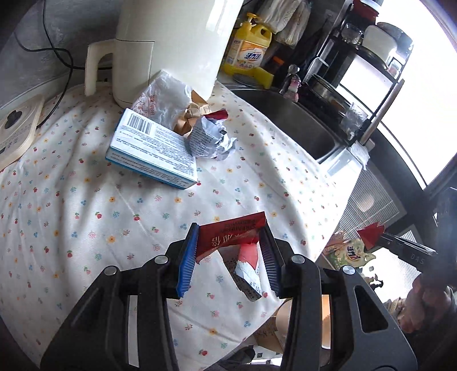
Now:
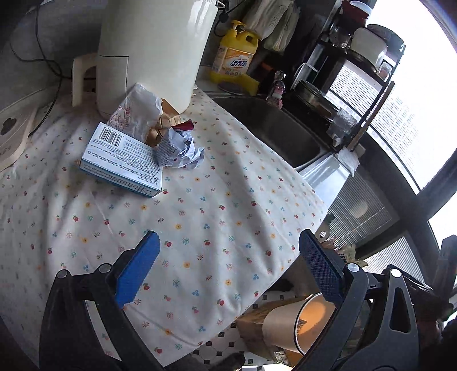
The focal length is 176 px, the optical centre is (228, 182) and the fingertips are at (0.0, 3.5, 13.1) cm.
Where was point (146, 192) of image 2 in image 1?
[180, 183]
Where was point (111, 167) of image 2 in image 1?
[144, 156]
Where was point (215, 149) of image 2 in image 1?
[242, 140]
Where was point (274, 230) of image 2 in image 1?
[306, 220]
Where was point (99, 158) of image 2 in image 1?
[130, 146]
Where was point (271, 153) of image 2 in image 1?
[295, 146]
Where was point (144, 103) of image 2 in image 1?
[171, 91]
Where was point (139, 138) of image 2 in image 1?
[168, 127]
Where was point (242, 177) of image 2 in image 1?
[273, 168]
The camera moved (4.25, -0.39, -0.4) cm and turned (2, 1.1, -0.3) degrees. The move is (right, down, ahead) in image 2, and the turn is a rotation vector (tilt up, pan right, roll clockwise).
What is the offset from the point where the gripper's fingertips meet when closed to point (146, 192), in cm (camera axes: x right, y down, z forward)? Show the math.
Match in image 1: (180, 183)
Lens distortion: too large to triangulate
Estimated depth ≈ 20.1 cm
Right of the camera ≈ -10.1 cm
Down from the camera ≈ 1.2 cm
From the fingertips = (right, down, depth) - fingertips = (-10.1, 1.2, 20.1) - (0.0, 3.5, 13.1) = (-10.1, -2.3, 7.0) cm
Between the fingers? no
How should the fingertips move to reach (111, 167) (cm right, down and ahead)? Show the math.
Match in image 1: (144, 156)
Lens distortion: too large to triangulate
Estimated depth ≈ 16.0 cm
Right of the camera ≈ -12.7 cm
Down from the camera ≈ -1.7 cm
From the fingertips = (right, down, depth) - fingertips = (-12.7, -1.7, 16.0) - (0.0, 3.5, 13.1) = (-12.7, -5.2, 2.9) cm
Between the fingers? no
